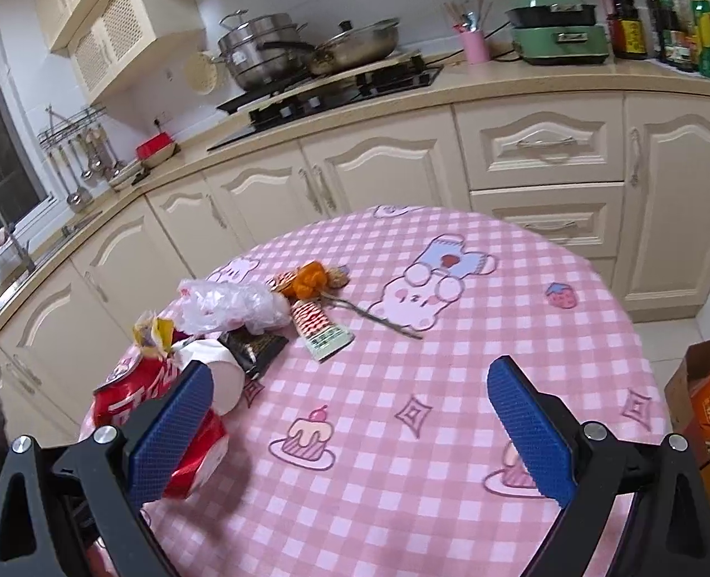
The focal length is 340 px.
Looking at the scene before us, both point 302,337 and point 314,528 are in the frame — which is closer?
point 314,528

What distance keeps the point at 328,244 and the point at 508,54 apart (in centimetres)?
97.9

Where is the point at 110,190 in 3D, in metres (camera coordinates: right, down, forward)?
(-1.341, -0.510, 1.481)

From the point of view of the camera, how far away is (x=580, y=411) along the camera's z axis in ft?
0.568

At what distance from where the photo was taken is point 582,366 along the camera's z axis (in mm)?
196

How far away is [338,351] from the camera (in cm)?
29.0

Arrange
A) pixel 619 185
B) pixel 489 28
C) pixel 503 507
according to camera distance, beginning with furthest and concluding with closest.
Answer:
pixel 489 28 > pixel 619 185 > pixel 503 507

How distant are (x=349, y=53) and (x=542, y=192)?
62.8 cm

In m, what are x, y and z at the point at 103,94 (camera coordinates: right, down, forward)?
(-1.347, -1.003, 1.247)

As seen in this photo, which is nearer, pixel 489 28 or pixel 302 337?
pixel 302 337

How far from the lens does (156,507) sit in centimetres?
20.5

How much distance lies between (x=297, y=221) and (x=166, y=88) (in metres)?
1.266

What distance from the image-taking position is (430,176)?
0.783m

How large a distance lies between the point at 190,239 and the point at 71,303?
0.559m

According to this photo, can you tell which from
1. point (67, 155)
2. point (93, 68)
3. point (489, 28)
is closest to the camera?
point (489, 28)

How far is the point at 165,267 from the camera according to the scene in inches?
51.49

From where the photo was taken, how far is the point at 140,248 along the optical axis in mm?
1192

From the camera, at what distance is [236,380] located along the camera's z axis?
0.261 meters

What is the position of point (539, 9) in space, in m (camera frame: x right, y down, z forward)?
(0.429, -0.625, 0.503)

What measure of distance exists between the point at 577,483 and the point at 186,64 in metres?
1.876

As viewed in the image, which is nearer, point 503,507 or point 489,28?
point 503,507

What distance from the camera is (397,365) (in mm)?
259

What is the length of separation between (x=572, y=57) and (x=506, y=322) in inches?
29.75
